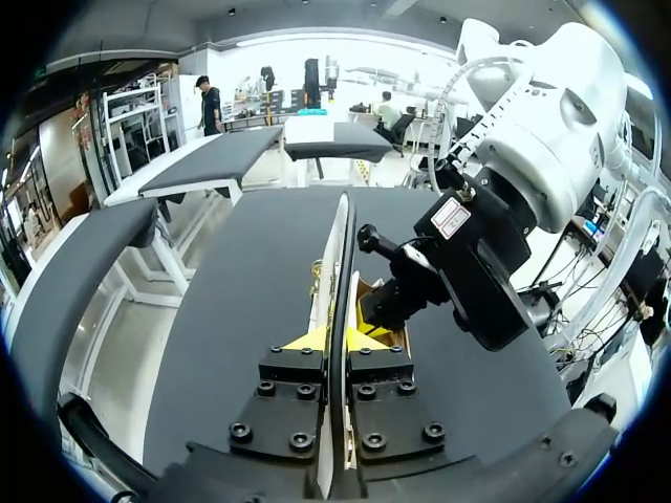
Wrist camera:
distance from camera to the point at x=380, y=108 = 3.835 m.
the point at x=266, y=316 depth (from camera) = 0.346 m.
the point at x=371, y=355 compared to the point at x=235, y=70, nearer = The point at x=371, y=355.
camera range to the point at x=352, y=152 = 1.354 m.
camera depth of the point at x=385, y=74 = 1.041 m.
direct distance the point at x=352, y=152–the point at x=385, y=74 = 0.584 m.
camera-to-point at x=224, y=179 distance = 0.945 m.
the point at x=224, y=179 distance from the point at x=266, y=316 = 0.859 m.
